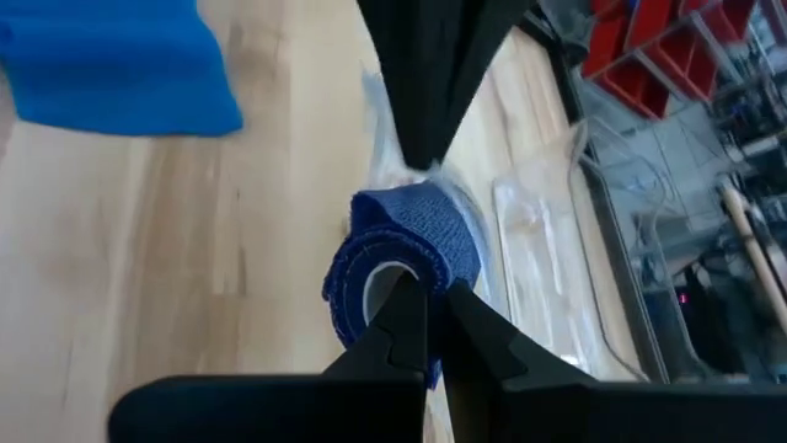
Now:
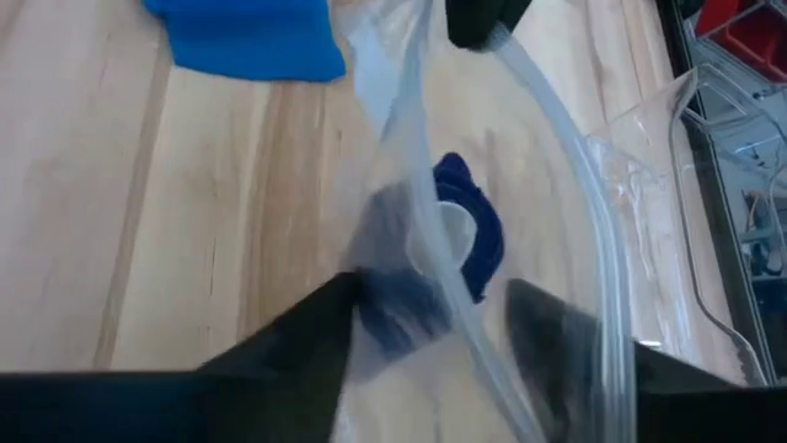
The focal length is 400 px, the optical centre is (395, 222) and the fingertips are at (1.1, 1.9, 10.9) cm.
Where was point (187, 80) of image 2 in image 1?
[38, 139]
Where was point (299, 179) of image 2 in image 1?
[187, 248]
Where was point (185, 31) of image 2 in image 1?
[31, 77]
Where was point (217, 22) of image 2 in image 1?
[79, 71]
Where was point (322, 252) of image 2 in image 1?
[218, 330]
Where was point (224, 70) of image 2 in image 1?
[90, 126]
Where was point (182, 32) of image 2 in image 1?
[28, 79]
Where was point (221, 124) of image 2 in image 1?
[87, 193]
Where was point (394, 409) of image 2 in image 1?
out of view
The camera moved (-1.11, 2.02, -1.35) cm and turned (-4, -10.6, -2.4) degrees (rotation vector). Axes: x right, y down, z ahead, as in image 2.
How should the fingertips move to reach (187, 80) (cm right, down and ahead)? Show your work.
Match in image 1: (38, 139)
Lens distortion: small
Without the rotation = (38, 139) rotated by (4, 10.6, 2.4) degrees = (152, 110)
Disparity in x = 152 - 187 = -35 px
Pixels from centre = 152 - 395 = -243 px
Depth = (focal length × move right - pixels from centre × move ahead) / disparity = (400 × (-1.11) - (-243) × (-1.35)) / (-35) = (-444 - 328.05) / (-35) = -772.05 / (-35) = 22.1 cm
Right of the camera ≈ -11.7 cm
Down from the camera ≈ -7.9 cm
Offset = (right, down, depth) - fingertips = (-11.7, -7.9, 22.1) - (1.1, 1.9, 10.9) = (-12.8, -9.8, 11.2) cm
Between the fingers? no
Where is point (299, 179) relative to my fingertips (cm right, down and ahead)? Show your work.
Match in image 1: (187, 248)
Lens distortion: small
Without the rotation = (187, 248) rotated by (4, 10.6, 2.4) degrees = (274, 212)
Disparity in y = 212 - 179 = 33 px
Pixels from centre = 212 - 222 = -10 px
Depth = (focal length × move down - pixels from centre × move ahead) / disparity = (400 × 2.02 - (-10) × (-1.35)) / 33 = (808 - 13.5) / 33 = 794.5 / 33 = 24.1 cm
Right of the camera = (x - centre x) × depth / focal length = (299 - 395) × 24.1 / 400 = -5.8 cm
Down from the camera = (y - centre y) × depth / focal length = (179 - 222) × 24.1 / 400 = -2.6 cm
Offset = (right, down, depth) - fingertips = (-5.8, -2.6, 24.1) - (1.1, 1.9, 10.9) = (-6.9, -4.5, 13.2) cm
Between the fingers? no
